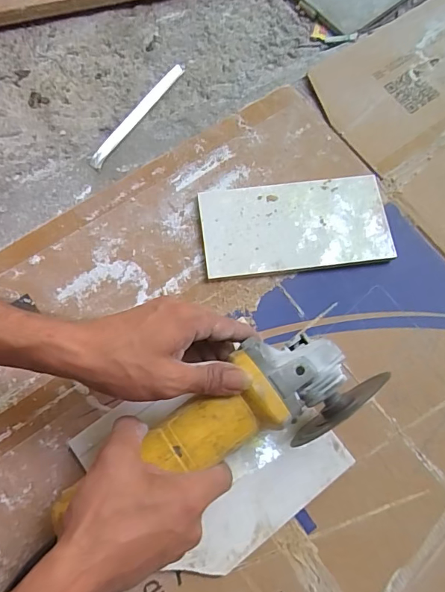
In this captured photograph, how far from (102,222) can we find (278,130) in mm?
232

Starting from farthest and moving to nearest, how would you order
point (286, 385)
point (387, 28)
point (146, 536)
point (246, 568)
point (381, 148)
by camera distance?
point (387, 28) > point (381, 148) > point (246, 568) > point (286, 385) > point (146, 536)

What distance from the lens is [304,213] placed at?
473 mm

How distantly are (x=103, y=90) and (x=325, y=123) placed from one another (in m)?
0.277

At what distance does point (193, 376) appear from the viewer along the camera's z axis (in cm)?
32.5

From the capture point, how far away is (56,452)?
402 millimetres

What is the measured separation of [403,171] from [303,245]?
0.517 ft

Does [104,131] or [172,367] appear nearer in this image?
[172,367]

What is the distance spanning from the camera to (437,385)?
0.435m

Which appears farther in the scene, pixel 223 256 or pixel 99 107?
pixel 99 107

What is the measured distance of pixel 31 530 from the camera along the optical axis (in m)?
0.383

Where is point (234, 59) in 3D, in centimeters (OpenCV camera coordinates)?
(1.6, -30.8, 57.1)

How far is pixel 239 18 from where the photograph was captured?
1.947ft

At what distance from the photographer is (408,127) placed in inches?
20.72

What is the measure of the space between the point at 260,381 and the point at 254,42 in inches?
18.51

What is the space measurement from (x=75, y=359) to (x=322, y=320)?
0.255 m

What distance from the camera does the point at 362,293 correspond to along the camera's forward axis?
462 mm

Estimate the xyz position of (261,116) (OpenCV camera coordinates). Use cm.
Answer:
(4.7, -21.4, 52.2)

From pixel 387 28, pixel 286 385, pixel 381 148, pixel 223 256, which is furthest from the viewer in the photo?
pixel 387 28

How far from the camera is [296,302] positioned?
45.6 centimetres

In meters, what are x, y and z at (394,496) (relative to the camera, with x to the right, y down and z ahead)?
(0.158, 0.185, 0.404)

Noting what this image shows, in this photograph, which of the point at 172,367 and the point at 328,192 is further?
the point at 328,192

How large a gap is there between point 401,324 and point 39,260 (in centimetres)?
38.1
